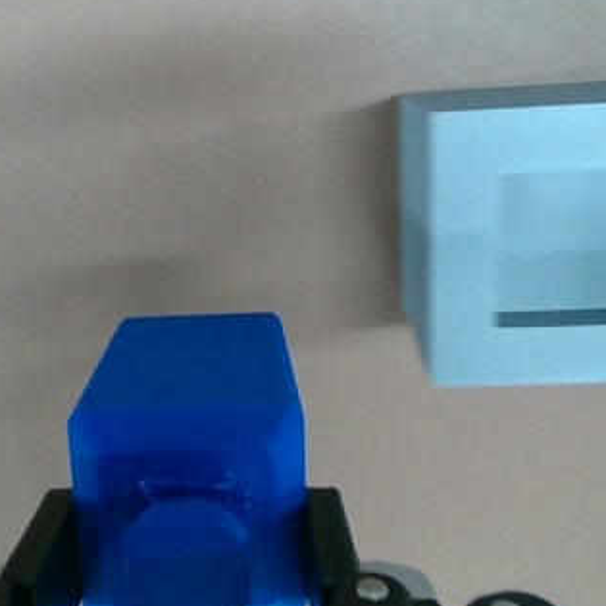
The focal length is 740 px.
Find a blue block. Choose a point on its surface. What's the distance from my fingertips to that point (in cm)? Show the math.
Where the fingertips would meet: pixel (198, 506), depth ≈ 15.5 cm
Blue block: pixel (187, 422), depth ≈ 13.9 cm
Forward = object depth - fingertip depth = 13.9 - 15.5 = -1.6 cm
Right of the fingertips ≈ -0.1 cm
Down from the fingertips ≈ -2.1 cm
Distance = √(forward² + right² + down²) = √((-1.6)² + (-0.1)² + (-2.1)²) = 2.6 cm
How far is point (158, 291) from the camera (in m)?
0.33
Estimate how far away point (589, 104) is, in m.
0.22
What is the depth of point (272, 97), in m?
0.30
